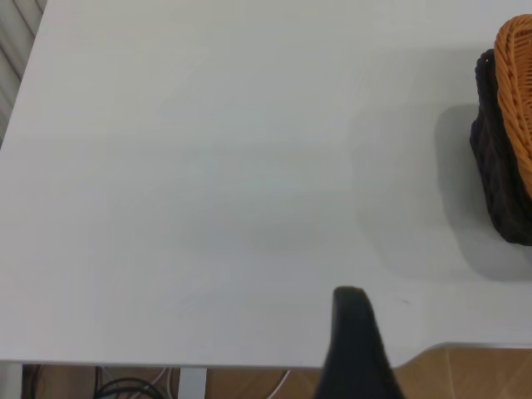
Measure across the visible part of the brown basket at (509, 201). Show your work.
True size ≈ 16.5 cm
Opposite edges: (475, 72), (519, 242)
Size in the image = √((519 − 475)² + (242 − 72)²) = 176 px
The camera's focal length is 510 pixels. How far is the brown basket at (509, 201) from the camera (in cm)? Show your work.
Depth = focal length × true size ÷ size in the image = 510 × 16.5 ÷ 176 = 47.8 cm
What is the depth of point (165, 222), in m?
0.509
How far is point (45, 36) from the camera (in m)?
0.619
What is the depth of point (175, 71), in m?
0.596
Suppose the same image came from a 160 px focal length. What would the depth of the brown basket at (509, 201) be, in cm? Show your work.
Depth = focal length × true size ÷ size in the image = 160 × 16.5 ÷ 176 = 15.0 cm
